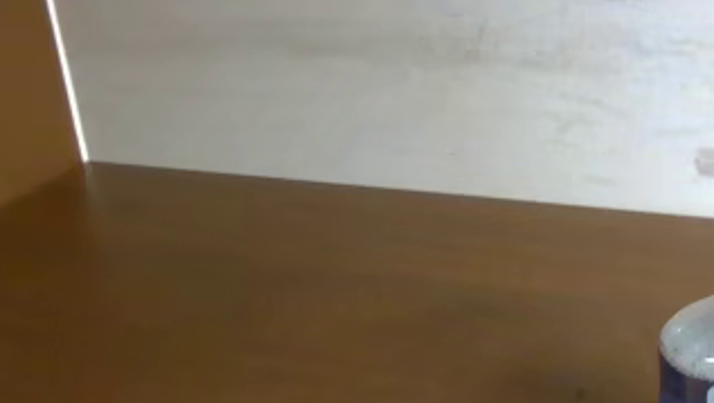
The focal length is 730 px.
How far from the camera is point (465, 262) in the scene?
1.763 feet

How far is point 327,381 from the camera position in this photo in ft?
1.35

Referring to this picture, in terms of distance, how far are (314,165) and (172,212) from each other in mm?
138

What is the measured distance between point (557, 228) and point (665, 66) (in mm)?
147

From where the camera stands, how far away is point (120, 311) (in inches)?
19.72

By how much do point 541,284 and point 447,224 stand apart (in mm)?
122

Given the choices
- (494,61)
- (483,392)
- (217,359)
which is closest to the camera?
(483,392)

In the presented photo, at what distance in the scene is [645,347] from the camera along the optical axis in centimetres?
42.3

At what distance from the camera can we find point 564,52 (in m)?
0.58

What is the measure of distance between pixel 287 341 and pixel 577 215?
0.921 ft

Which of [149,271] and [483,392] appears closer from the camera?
[483,392]

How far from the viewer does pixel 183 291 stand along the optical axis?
1.714 feet

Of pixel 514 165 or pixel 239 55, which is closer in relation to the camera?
pixel 514 165

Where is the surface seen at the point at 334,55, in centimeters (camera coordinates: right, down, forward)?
(-1.8, -12.5, 65.2)

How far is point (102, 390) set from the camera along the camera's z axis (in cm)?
41.9

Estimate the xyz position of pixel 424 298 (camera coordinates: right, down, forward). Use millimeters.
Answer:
(46, 66, 492)

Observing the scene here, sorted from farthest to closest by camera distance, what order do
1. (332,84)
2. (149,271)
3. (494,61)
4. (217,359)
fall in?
(332,84)
(494,61)
(149,271)
(217,359)

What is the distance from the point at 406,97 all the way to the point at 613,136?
176mm

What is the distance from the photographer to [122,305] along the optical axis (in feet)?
1.68

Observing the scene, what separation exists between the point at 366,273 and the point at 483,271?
0.278 ft

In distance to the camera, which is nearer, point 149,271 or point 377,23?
point 149,271

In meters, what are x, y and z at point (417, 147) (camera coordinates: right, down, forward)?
(0.055, -0.047, 0.655)

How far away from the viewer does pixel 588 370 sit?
16.06 inches
